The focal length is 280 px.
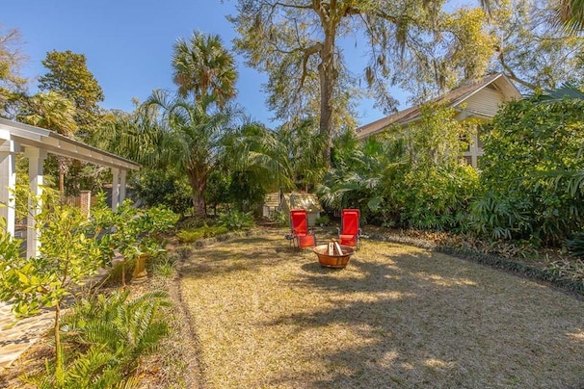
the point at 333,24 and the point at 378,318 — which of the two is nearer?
the point at 378,318

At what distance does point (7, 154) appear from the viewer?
4431mm

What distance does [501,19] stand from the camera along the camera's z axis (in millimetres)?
11953

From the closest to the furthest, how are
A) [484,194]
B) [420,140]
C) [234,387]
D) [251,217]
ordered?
[234,387], [484,194], [420,140], [251,217]

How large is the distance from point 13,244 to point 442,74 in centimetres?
1263

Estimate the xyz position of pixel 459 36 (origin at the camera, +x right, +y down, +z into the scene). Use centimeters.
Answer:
(616, -584, 1001)

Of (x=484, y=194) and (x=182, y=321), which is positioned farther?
(x=484, y=194)

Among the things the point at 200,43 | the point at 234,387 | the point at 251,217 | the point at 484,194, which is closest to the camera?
the point at 234,387

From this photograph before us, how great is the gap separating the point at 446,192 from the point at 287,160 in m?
5.04

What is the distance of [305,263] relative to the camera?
19.8ft

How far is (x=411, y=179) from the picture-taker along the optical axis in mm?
8104

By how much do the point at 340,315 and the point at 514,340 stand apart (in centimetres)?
193

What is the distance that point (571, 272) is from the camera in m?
4.58

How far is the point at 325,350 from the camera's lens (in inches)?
116

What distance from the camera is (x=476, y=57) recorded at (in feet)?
32.4

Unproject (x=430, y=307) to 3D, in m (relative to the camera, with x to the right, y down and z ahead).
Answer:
(1.93, 1.58, 3.87)

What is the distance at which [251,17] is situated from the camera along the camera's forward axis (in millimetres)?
11740

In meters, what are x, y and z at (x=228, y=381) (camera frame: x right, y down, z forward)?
(-0.56, 1.67, 2.53)

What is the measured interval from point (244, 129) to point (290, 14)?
7.20 m

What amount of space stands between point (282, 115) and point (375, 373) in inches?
544

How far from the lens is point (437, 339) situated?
3096 mm

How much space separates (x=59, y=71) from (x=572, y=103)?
27.0 m
